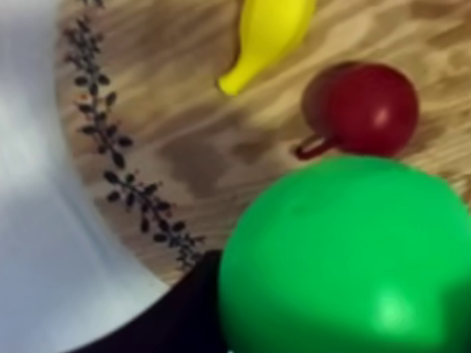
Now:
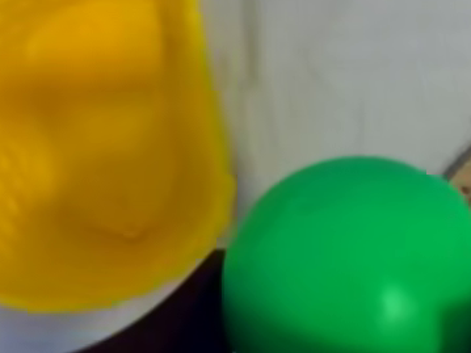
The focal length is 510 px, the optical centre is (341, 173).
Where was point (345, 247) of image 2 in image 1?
moved
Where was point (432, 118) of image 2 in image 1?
out of view
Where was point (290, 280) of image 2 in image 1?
moved
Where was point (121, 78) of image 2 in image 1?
out of view
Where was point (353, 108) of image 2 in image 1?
out of view
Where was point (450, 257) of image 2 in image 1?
moved
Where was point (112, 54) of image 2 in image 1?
out of view
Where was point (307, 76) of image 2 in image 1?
out of view
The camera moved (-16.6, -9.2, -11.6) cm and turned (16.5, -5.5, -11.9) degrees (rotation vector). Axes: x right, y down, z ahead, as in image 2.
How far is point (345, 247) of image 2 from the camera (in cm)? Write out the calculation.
In image 1: it moved, so can't triangulate
Depth by eye ≈ 10.9 cm
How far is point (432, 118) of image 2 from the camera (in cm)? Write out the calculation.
In image 1: out of view, so can't triangulate
Depth by eye ≈ 38.9 cm
